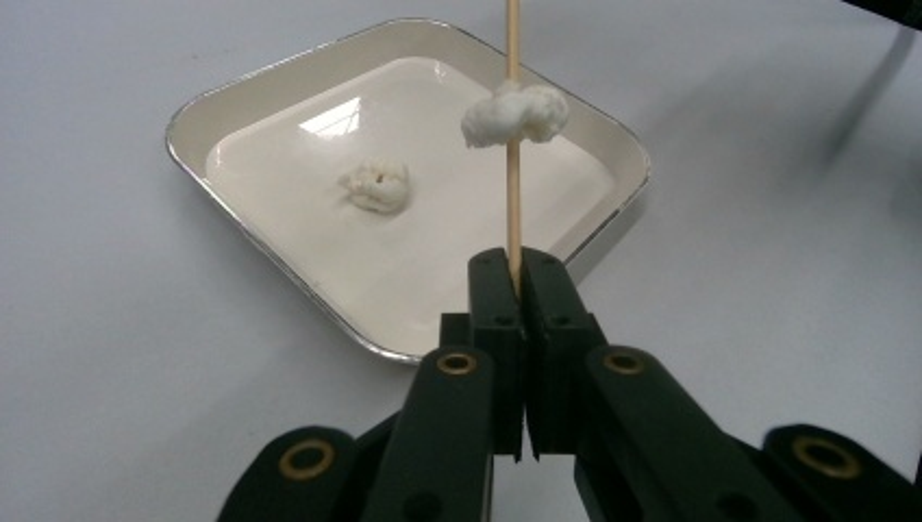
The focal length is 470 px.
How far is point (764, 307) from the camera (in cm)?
18.2
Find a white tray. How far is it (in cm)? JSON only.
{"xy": [262, 75], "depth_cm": 19.7}
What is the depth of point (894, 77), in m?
0.31
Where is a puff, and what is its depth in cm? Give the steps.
Position in the image: (375, 188)
Edge pixels: (346, 190), (409, 190)
Size in pixels = 409 − 346 = 63 px
Physical size ≈ 2.4 cm
Distance = focal length × physical size ÷ size in pixels = 470 × 2.4 ÷ 63 = 17.9 cm
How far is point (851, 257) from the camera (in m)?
0.20
